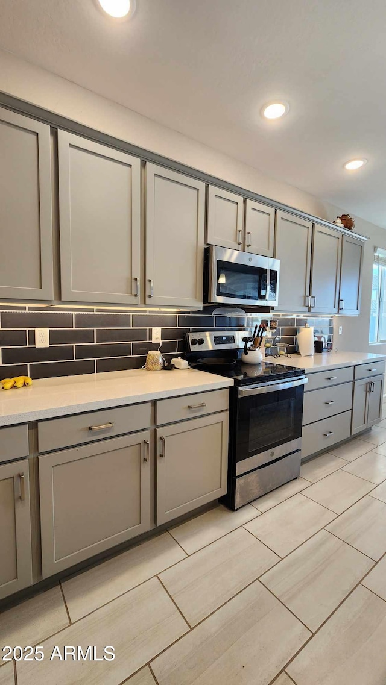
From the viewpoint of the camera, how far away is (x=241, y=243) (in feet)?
7.52

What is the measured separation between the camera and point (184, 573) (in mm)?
1479

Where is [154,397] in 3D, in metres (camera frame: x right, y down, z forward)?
(-0.21, 0.30, 1.52)

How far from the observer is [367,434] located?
3.34 m

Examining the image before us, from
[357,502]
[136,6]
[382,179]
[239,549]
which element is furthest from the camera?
[382,179]

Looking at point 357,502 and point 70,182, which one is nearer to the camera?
point 70,182

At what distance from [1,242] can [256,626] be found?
2.11 metres

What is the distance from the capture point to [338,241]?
3219 millimetres

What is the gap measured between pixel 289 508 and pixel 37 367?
1.95 m

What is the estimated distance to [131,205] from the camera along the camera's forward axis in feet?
5.70

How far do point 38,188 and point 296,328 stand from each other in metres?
2.85

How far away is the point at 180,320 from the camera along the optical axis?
2336 millimetres

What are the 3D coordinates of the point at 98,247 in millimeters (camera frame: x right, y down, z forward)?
(-553, -555, 1643)

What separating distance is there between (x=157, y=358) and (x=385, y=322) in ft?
14.2

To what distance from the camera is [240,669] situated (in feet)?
3.56

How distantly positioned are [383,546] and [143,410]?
5.46 feet

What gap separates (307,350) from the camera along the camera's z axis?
313 centimetres

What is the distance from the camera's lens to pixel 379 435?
3336 millimetres

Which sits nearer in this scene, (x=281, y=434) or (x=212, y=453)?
(x=212, y=453)

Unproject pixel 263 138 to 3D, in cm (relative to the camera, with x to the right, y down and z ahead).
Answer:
(53, -155, 214)

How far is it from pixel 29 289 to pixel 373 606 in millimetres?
2280

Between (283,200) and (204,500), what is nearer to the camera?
(204,500)

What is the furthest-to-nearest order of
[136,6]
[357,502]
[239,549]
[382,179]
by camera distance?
[382,179], [357,502], [239,549], [136,6]
